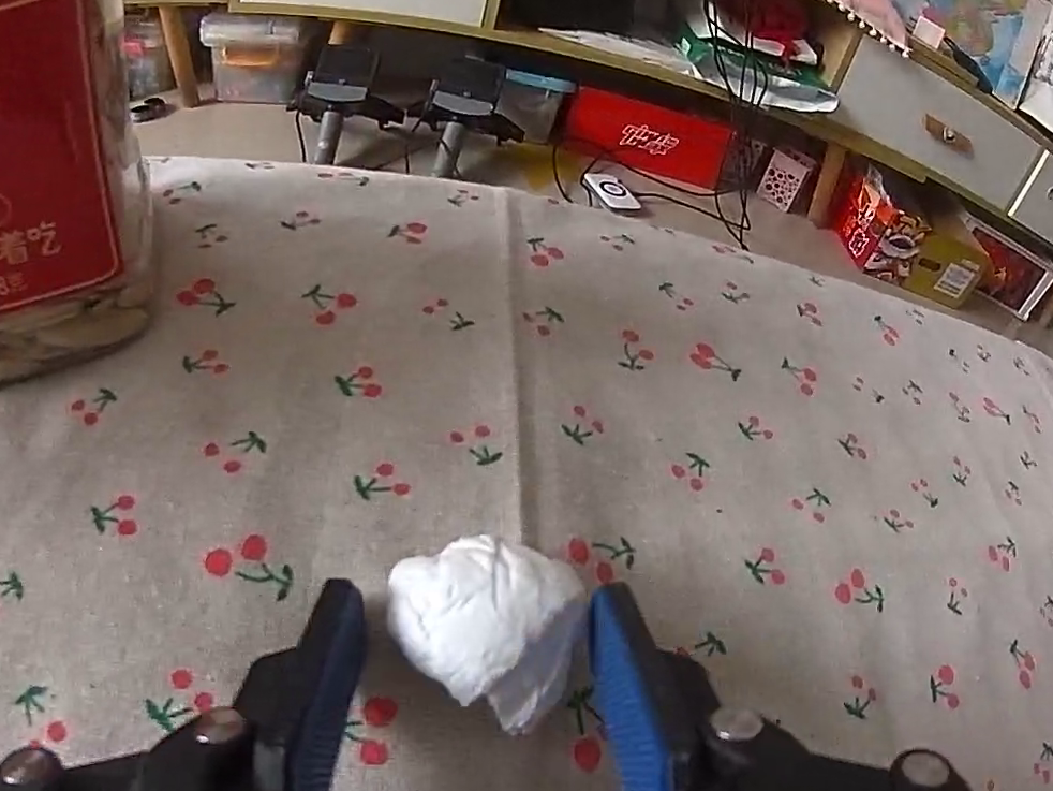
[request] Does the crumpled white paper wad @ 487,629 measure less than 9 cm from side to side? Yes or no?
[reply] Yes
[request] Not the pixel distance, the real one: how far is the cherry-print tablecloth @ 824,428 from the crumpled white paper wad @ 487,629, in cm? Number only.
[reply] 14.3
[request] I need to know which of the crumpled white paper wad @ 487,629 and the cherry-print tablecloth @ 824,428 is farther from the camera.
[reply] cherry-print tablecloth
